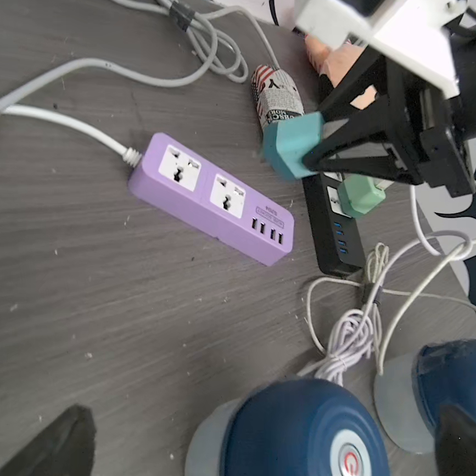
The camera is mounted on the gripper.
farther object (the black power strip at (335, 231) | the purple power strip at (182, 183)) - The black power strip
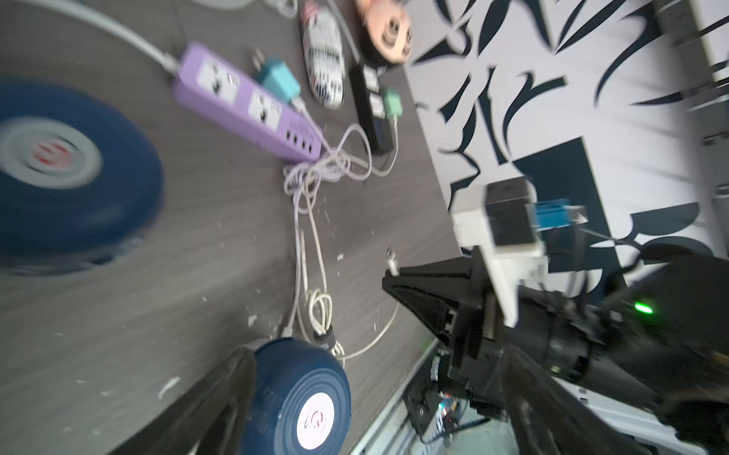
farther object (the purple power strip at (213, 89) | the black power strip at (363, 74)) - The black power strip
